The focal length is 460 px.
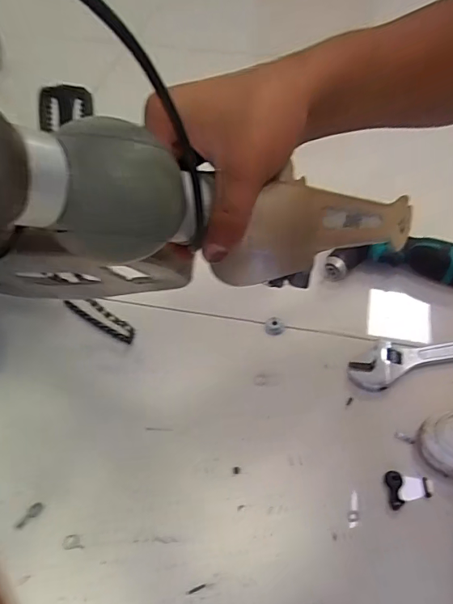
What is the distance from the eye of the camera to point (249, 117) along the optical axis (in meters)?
0.271

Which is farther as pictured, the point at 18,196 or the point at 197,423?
the point at 197,423

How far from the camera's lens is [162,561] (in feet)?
1.539

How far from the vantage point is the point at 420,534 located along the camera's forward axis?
0.465m

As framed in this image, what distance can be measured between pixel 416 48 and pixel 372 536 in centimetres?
45.1

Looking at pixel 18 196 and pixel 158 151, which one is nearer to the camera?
pixel 18 196

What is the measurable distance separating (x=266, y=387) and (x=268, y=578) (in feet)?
0.763

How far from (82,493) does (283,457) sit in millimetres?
241

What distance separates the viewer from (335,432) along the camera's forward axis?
55.8 cm

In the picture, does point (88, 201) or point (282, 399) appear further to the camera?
point (282, 399)

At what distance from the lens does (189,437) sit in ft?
1.865

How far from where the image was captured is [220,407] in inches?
23.41

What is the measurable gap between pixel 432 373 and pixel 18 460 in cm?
53.7

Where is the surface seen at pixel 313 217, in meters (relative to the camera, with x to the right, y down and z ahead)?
(0.059, -0.054, 0.313)

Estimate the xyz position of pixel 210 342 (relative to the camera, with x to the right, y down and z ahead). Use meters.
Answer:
(-0.021, 0.061, 0.658)

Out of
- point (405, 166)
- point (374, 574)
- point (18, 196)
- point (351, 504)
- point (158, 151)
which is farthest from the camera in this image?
point (405, 166)

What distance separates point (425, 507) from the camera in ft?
1.580

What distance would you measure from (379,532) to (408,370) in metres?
0.218

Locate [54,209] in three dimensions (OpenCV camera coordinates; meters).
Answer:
(-0.072, -0.038, 0.210)

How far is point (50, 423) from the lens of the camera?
1.924ft

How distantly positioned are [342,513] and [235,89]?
434 mm

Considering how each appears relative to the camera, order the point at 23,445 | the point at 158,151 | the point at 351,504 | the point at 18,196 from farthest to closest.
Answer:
the point at 23,445
the point at 351,504
the point at 158,151
the point at 18,196

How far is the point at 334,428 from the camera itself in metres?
0.560
